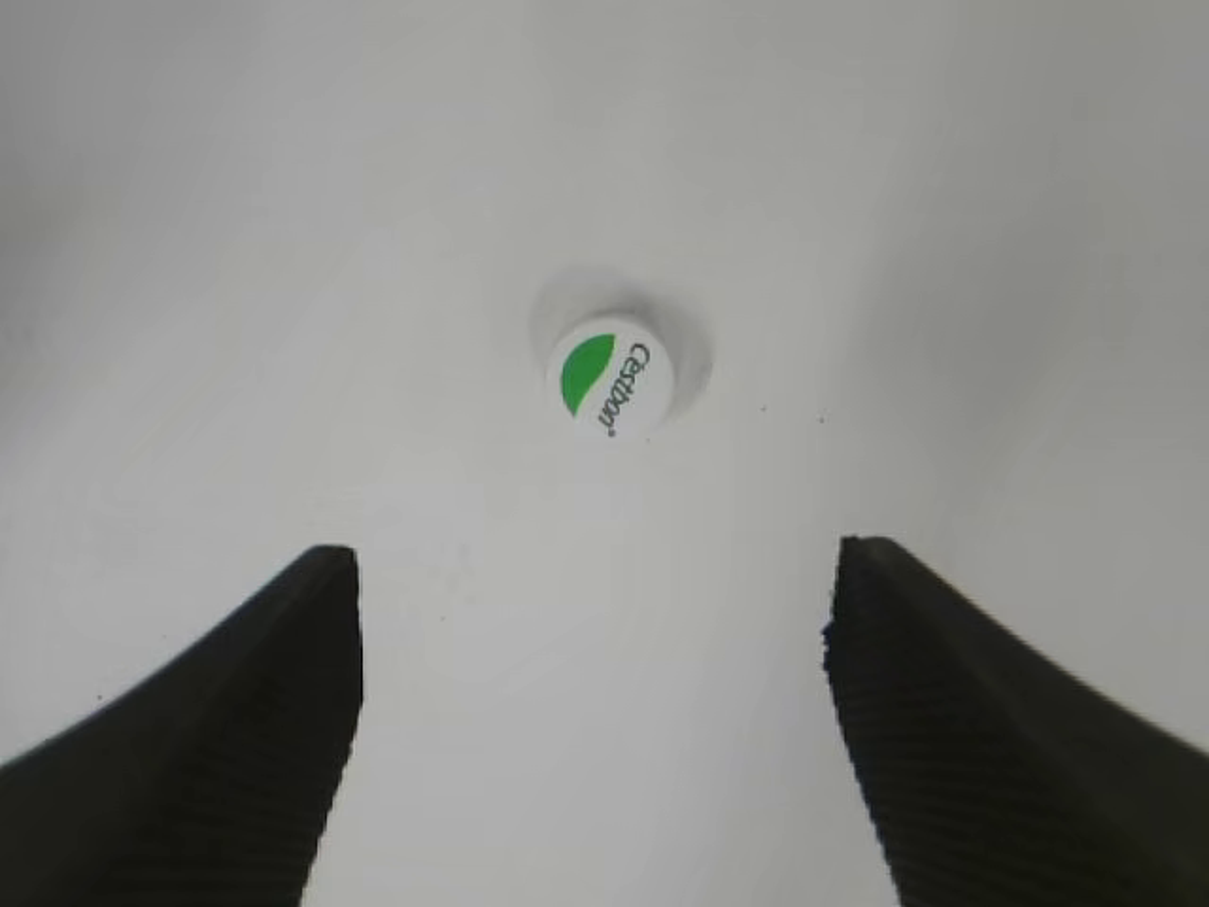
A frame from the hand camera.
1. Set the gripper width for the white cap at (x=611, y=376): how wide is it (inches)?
Looks like 1.1 inches.
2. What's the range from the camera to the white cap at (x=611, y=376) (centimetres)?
Around 20.8 centimetres.
